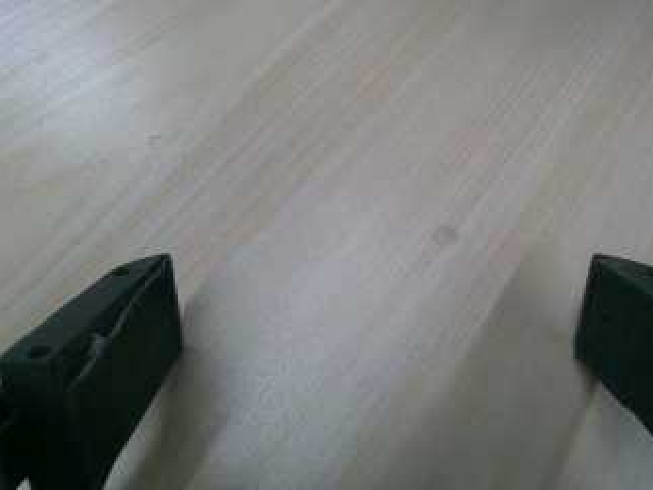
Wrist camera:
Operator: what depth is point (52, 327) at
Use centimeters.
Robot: 6.3
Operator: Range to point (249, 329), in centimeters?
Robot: 10.6
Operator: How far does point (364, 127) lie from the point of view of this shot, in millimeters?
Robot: 133
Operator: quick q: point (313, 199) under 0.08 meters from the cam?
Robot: No.
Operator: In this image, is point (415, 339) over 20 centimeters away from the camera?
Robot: No.
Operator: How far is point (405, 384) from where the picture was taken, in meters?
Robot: 0.100
